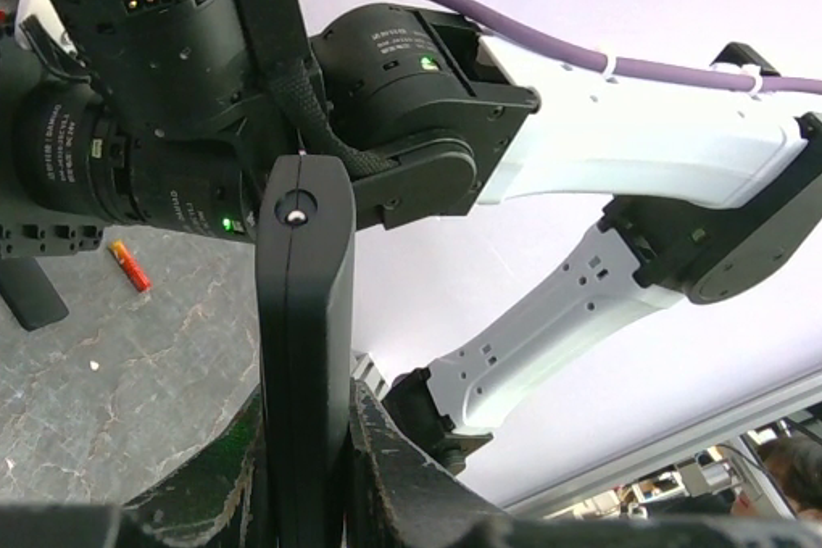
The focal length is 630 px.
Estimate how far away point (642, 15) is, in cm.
72.2
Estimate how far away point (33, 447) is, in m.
0.325
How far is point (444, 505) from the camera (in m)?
0.082
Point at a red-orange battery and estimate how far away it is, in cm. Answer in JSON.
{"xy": [120, 249], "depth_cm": 47.9}
